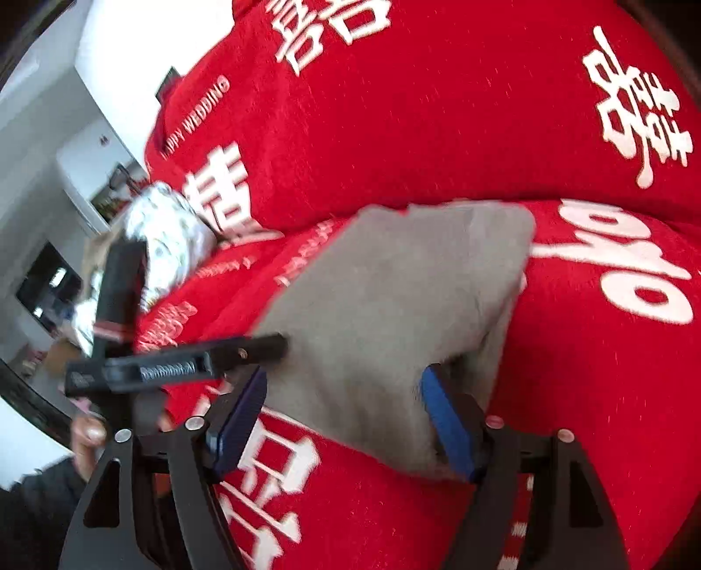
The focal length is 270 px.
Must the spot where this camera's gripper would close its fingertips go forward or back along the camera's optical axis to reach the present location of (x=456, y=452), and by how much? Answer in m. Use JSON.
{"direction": "back", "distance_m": 0.058}

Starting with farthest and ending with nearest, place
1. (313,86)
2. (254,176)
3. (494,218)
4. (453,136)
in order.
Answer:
(254,176) → (313,86) → (453,136) → (494,218)

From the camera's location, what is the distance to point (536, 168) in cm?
23.8

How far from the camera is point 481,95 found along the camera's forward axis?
21.5 cm

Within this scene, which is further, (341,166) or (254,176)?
(254,176)

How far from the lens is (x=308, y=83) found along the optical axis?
0.321 meters

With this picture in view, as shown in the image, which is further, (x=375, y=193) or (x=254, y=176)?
(x=254, y=176)

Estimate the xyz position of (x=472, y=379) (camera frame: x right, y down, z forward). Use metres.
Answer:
(0.075, 0.047, 0.140)

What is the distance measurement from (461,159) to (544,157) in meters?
0.112

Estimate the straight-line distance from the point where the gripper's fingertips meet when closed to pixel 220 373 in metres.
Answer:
0.069

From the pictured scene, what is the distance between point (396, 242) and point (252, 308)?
0.231 metres

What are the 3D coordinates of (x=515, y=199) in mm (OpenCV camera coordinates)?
(236, -138, 299)

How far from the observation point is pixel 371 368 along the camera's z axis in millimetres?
164

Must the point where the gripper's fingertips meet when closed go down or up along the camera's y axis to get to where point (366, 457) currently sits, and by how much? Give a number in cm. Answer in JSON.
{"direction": "down", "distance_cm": 6.9}

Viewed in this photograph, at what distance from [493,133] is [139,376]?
1.298 ft

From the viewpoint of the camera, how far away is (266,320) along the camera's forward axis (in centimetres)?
23.3

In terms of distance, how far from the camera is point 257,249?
62.1cm

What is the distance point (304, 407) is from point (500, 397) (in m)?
0.132

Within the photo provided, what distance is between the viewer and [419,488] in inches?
5.06

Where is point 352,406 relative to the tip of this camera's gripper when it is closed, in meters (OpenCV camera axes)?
(0.004, 0.031, 0.031)

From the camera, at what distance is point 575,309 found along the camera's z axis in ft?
0.509

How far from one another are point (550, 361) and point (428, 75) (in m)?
0.332

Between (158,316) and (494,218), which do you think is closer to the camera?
(494,218)

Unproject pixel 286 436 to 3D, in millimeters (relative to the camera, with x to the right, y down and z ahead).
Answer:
(-47, 111, 195)

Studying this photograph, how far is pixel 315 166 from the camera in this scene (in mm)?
408

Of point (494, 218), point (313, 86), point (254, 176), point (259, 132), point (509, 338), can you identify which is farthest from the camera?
point (254, 176)

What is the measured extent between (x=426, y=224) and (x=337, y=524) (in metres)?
0.268
